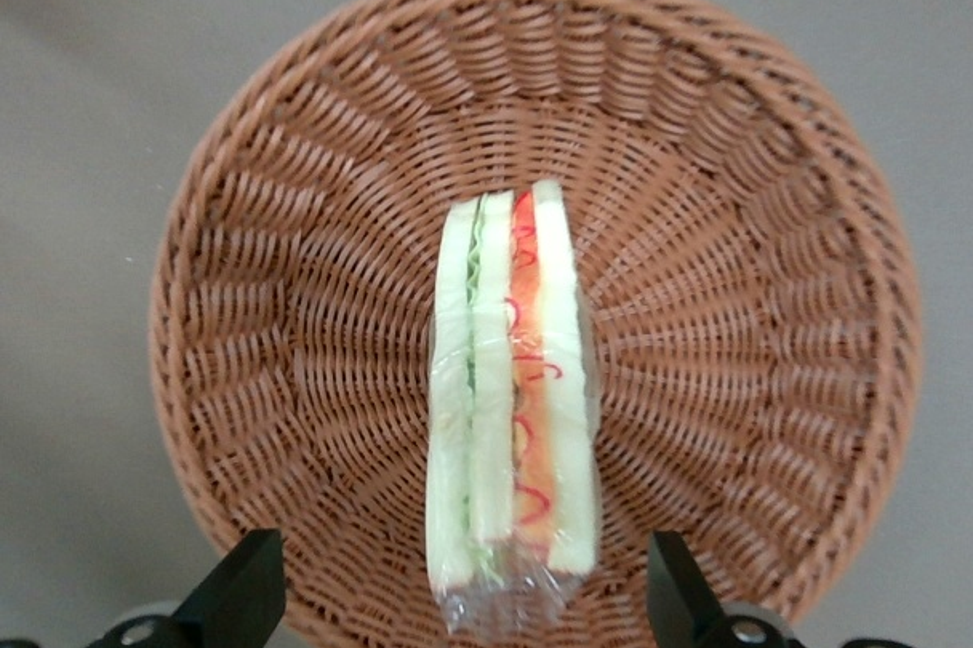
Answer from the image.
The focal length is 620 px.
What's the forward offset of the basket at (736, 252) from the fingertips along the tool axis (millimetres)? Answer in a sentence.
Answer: Counting only the direction the gripper points, the basket at (736, 252) is ahead of the jaw tips by 110 millimetres.
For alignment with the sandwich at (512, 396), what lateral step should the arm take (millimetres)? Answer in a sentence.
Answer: The left-right offset of the sandwich at (512, 396) with respect to the end effector is 11 millimetres right.
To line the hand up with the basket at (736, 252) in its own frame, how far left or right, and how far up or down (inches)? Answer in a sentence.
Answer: To center the basket at (736, 252) on the tool axis, the gripper moves 4.2 inches right and 2.9 inches up.
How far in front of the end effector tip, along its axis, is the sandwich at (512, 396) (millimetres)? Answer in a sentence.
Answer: The sandwich at (512, 396) lies ahead of the gripper tips, along the gripper axis, by 30 millimetres.
